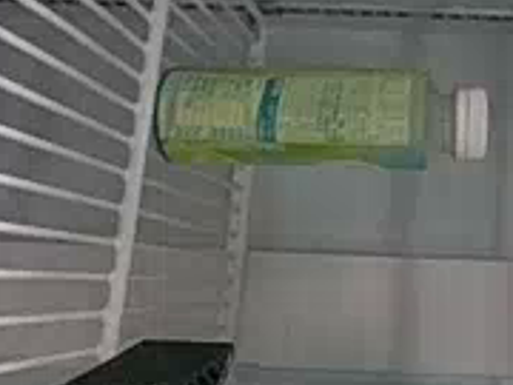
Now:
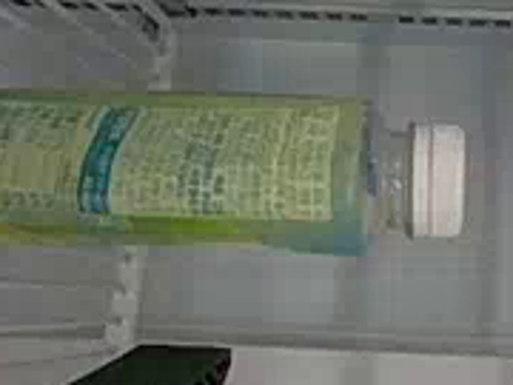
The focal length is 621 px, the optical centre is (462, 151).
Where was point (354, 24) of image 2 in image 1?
[401, 19]
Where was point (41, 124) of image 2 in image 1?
[230, 86]
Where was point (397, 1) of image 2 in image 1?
[434, 3]
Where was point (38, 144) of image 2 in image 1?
[230, 98]
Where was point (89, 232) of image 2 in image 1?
[260, 153]
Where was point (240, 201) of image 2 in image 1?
[354, 134]
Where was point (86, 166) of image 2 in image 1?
[260, 112]
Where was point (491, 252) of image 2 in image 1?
[503, 189]
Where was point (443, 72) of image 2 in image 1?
[466, 56]
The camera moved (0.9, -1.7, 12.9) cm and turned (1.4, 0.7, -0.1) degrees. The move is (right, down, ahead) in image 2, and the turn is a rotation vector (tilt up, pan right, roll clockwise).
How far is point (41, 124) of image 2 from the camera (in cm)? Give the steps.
In image 1: (230, 86)
Lens distortion: too large to triangulate
Estimated depth ≈ 19.9 cm
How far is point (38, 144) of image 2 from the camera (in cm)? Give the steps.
In image 1: (230, 98)
Lens distortion: too large to triangulate
Estimated depth ≈ 19.5 cm
